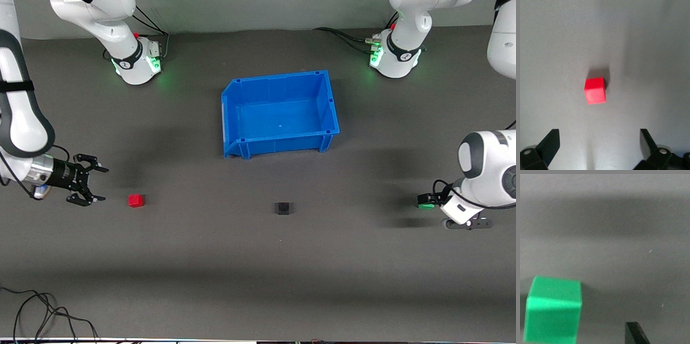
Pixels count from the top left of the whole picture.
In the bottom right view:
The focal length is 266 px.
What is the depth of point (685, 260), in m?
0.19
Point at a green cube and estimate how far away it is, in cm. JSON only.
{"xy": [553, 311], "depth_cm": 16.7}
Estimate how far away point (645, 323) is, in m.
0.21
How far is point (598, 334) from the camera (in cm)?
21.1
